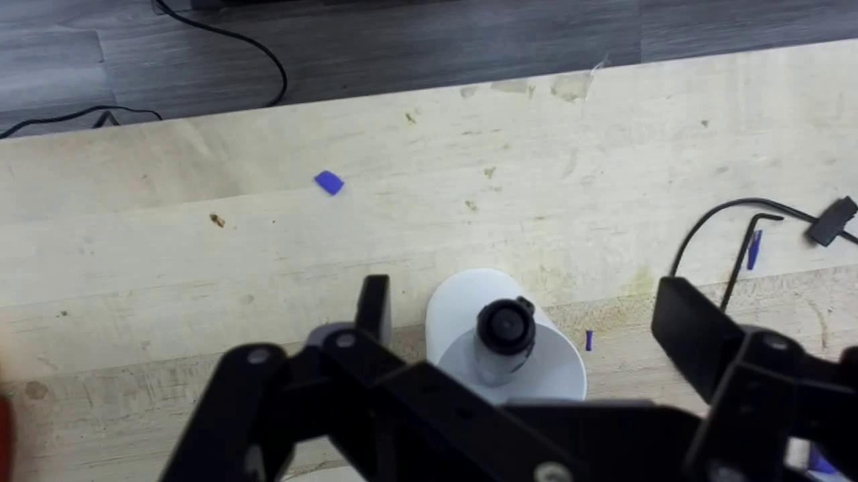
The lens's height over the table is 11 inches.
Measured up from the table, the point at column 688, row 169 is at 0 inches.
